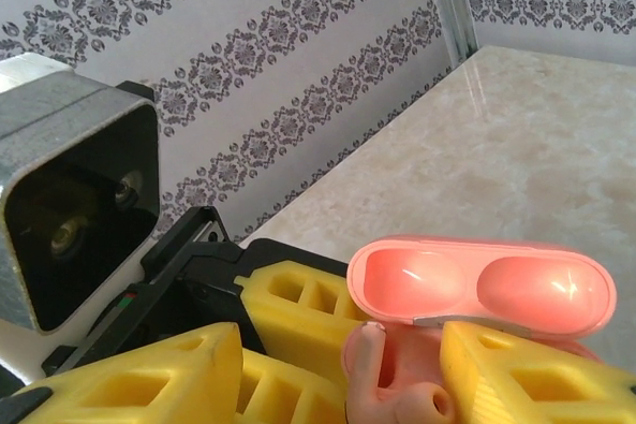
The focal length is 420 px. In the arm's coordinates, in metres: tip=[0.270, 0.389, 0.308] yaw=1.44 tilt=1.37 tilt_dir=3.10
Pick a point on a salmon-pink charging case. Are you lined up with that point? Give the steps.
Salmon-pink charging case: pixel (533, 291)
Where the gripper would land if lowered straight down: (354, 358)
Offset right in the picture ~ 0.043 m
Offset up in the picture ~ 0.010 m
Picture right, in the arm's axes = (cos(yaw), sin(yaw)) = (cos(1.44), sin(1.44)) = (0.130, 0.991)
Picture up, in the arm's axes = (-sin(yaw), cos(yaw)) = (-0.991, 0.130)
Move = offset right * picture right + offset up * picture up = 0.043 * (0.130, 0.991) + 0.010 * (-0.991, 0.130) = (-0.004, 0.044) m
New position = tip + move = (0.270, 0.389) + (-0.004, 0.044) = (0.266, 0.433) m
Distance to move = sqrt((-0.004)**2 + 0.044**2) = 0.044 m
Lined up (within 0.02 m)? 0.044 >= 0.02, so no
